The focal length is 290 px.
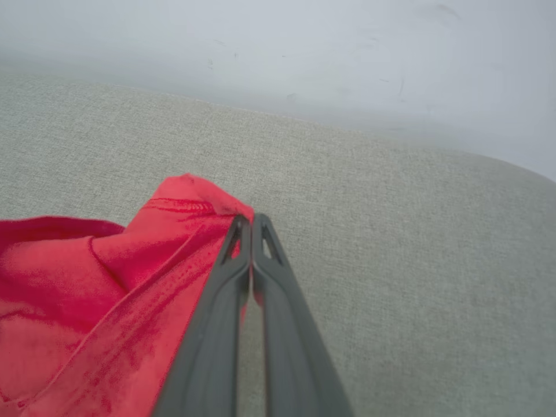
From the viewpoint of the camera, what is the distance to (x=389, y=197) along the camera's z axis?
268mm

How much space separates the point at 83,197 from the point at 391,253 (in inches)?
10.20

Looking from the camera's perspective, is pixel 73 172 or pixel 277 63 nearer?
pixel 73 172

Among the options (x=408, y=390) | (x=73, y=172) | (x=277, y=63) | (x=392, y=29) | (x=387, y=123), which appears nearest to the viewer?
(x=408, y=390)

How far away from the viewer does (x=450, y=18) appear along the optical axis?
0.321 meters

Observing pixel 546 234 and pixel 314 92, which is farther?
pixel 314 92

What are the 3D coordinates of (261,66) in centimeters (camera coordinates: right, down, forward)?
(-2.4, -20.6, 40.7)

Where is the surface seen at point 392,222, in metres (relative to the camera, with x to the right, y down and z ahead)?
(0.098, 0.012, 0.254)

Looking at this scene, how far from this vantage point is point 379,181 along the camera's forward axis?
277mm

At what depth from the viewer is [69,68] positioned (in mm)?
449

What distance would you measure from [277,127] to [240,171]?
7.5cm

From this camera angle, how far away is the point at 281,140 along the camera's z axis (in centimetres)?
28.8

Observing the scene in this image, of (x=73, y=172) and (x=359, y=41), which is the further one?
(x=359, y=41)

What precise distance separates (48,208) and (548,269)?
1.419 ft

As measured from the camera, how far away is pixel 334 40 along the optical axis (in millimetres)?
360

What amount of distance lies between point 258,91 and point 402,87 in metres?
0.207

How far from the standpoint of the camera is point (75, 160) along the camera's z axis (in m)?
0.237

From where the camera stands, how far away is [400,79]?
0.394m

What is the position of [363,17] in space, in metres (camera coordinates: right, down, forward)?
(0.099, -0.223, 0.332)

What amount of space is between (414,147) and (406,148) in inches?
0.43

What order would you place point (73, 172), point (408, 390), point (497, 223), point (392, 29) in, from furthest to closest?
point (392, 29) > point (497, 223) > point (73, 172) > point (408, 390)

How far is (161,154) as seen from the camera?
0.254m

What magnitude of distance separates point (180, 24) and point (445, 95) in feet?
1.227
